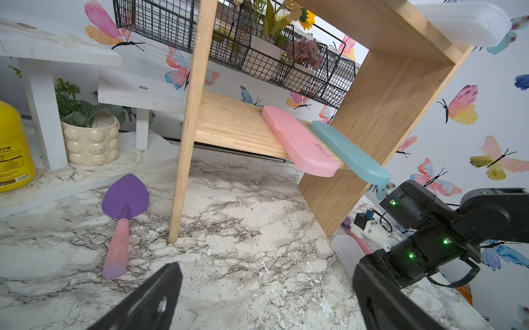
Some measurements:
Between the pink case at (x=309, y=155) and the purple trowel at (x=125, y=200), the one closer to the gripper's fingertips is the pink case.
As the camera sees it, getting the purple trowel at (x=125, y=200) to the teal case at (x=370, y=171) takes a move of 44.0 centimetres to the right, 5.2 centimetres up and 4.7 centimetres back.
